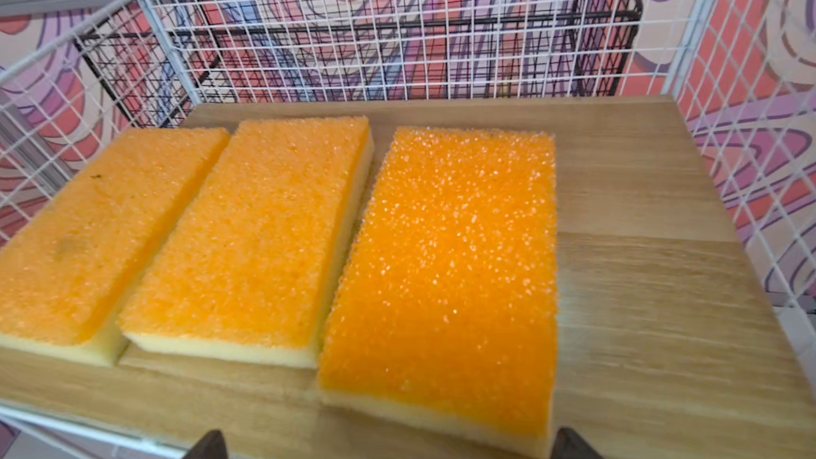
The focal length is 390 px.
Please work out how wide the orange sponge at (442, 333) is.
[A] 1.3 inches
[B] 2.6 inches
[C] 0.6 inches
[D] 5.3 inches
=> [B]
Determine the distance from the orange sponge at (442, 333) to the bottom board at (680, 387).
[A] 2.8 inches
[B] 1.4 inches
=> [A]
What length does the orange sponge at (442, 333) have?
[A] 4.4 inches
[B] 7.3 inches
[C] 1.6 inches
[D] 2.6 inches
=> [A]
